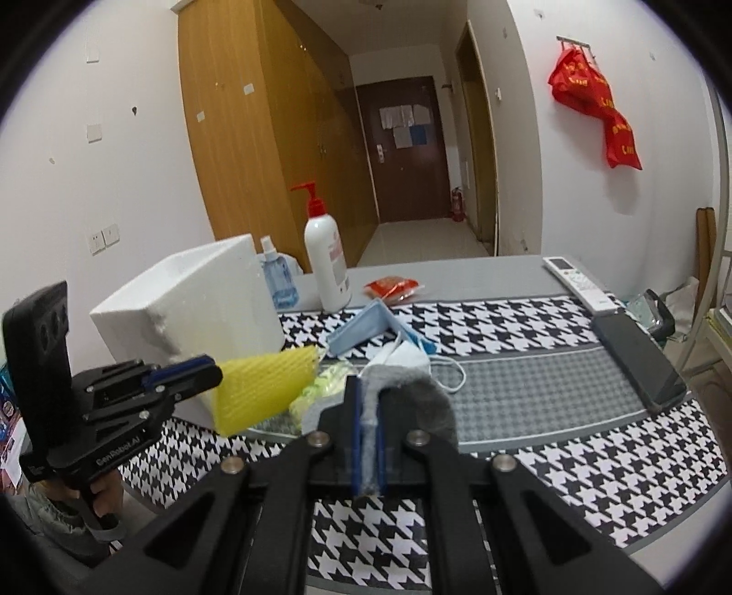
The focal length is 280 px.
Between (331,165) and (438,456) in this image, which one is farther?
(331,165)

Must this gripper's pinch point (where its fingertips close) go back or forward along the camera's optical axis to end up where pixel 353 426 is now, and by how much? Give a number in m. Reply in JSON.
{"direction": "back", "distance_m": 0.045}

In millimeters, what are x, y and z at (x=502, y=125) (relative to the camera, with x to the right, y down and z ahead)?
(836, -1149, 1302)

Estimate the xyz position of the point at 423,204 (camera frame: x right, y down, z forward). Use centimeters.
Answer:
(77.5, -145.6, 356.6)

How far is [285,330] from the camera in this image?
1.354 feet

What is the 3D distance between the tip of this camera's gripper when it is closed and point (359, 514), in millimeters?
122

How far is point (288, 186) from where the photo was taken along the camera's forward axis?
4.434 ft

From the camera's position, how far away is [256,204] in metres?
1.392

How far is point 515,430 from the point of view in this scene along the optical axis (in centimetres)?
20.4

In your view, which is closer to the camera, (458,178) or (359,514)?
(359,514)

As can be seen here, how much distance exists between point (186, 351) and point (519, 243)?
172.2cm

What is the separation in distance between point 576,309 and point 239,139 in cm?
160.4

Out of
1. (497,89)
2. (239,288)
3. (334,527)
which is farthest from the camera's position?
(497,89)

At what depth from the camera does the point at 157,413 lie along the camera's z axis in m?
0.121

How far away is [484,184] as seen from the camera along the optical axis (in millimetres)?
2323

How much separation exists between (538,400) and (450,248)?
258.0cm

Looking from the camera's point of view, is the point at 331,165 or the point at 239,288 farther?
the point at 331,165

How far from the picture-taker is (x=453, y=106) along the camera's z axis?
261.1cm

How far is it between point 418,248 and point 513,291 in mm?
2449

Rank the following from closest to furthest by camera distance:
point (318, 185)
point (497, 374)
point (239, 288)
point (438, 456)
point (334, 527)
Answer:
1. point (438, 456)
2. point (334, 527)
3. point (497, 374)
4. point (239, 288)
5. point (318, 185)

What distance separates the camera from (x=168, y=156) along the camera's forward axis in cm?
107.7

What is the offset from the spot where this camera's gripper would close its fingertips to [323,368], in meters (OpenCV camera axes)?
(-0.052, 0.031, 0.195)

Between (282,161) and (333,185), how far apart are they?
799 mm

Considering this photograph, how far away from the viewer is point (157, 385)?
146mm

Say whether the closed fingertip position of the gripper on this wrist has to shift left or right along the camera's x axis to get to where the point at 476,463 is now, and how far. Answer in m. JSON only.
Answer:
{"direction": "right", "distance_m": 0.031}

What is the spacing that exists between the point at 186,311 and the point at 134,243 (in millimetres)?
1241

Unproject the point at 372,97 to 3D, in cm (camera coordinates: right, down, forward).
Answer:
(7.6, -279.5, 287.7)
